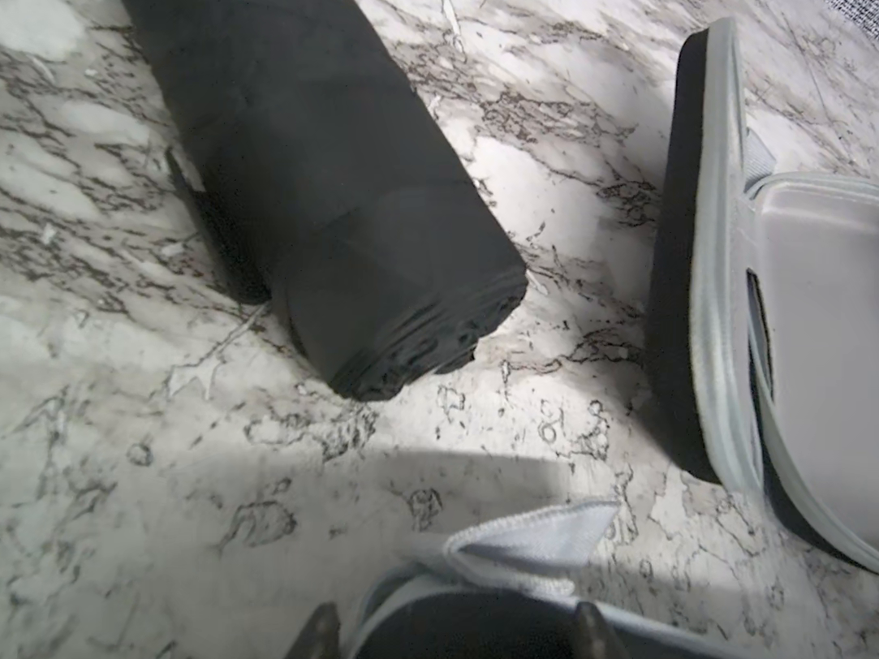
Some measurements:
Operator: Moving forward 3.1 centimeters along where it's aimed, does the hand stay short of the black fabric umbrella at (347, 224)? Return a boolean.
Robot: true
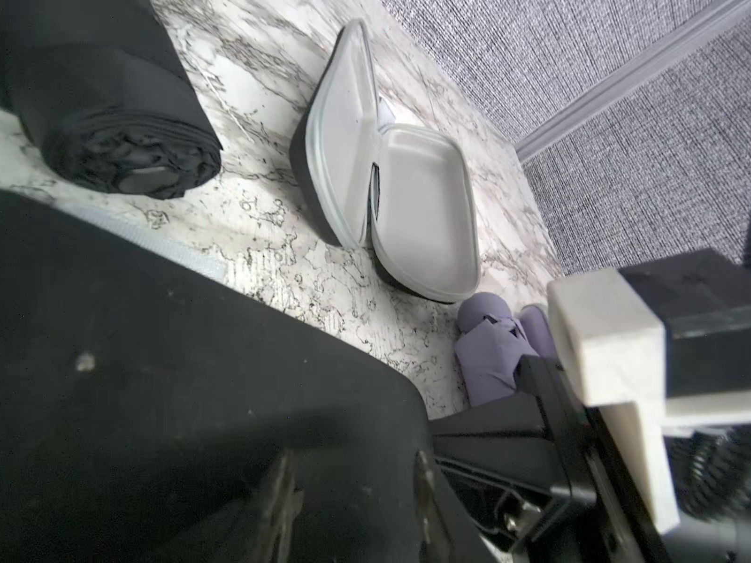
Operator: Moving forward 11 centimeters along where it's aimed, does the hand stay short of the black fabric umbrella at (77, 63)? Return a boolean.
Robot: false
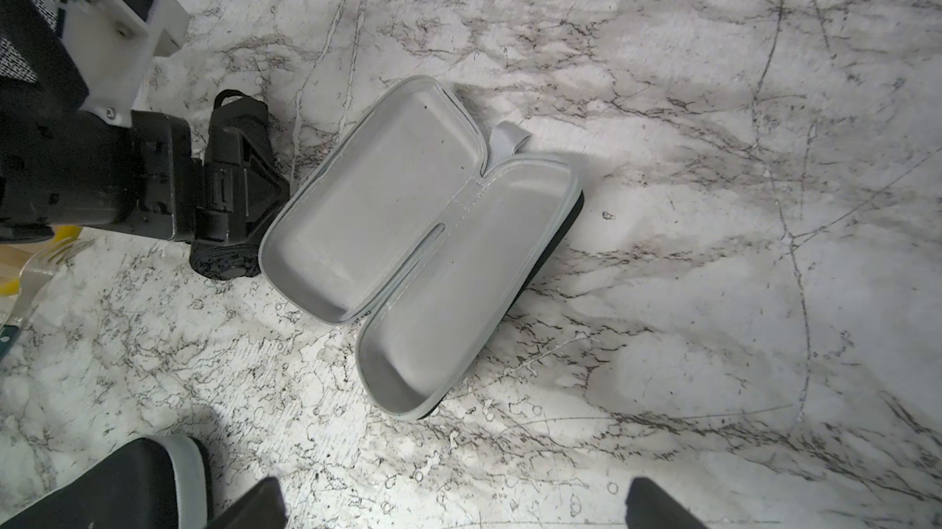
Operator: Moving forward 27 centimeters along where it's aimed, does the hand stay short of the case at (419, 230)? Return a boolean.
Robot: false
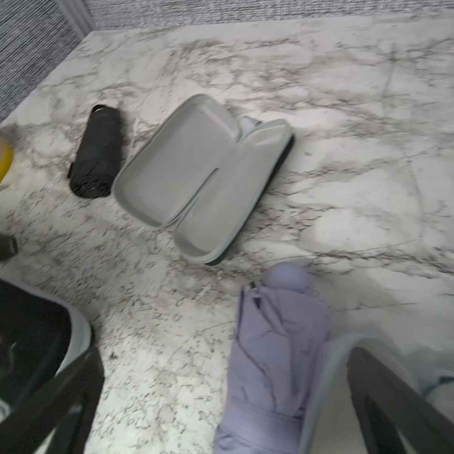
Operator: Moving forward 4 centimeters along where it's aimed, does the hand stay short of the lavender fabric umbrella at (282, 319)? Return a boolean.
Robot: true
